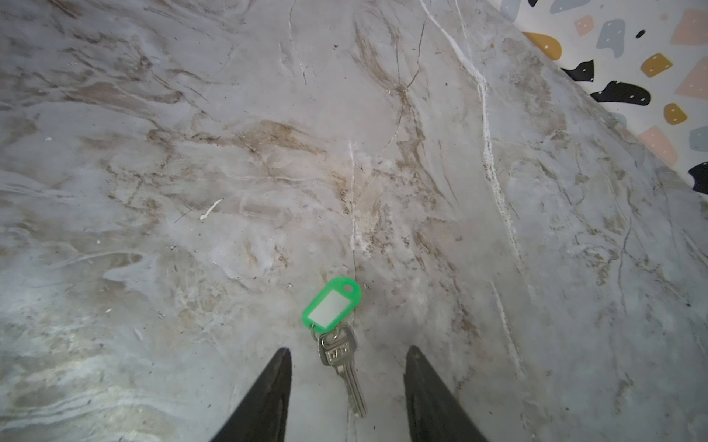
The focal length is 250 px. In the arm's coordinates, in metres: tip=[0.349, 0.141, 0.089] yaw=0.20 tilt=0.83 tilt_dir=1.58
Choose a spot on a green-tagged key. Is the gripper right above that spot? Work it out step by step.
Green-tagged key: pixel (337, 298)
Going straight down, the gripper lands at: (322, 339)
Offset right in the image ≈ 0.006 m
Offset up in the image ≈ 0.023 m
Image right, in the arm's axes = (cos(yaw), sin(yaw)) = (cos(0.20), sin(0.20)) = (0.980, 0.199)
Image up, in the arm's axes = (-sin(yaw), cos(yaw)) = (-0.199, 0.980)
Move = offset right × image right + offset up × image up = 0.006 × (0.980, 0.199) + 0.023 × (-0.199, 0.980) = (0.001, 0.024) m
Goal = tip + move = (0.349, 0.141) + (0.001, 0.024) = (0.350, 0.165) m
Length of the move = √(0.001² + 0.024²) = 0.024 m
Lined up (within 0.02 m)? 0.024 ≥ 0.02, so no
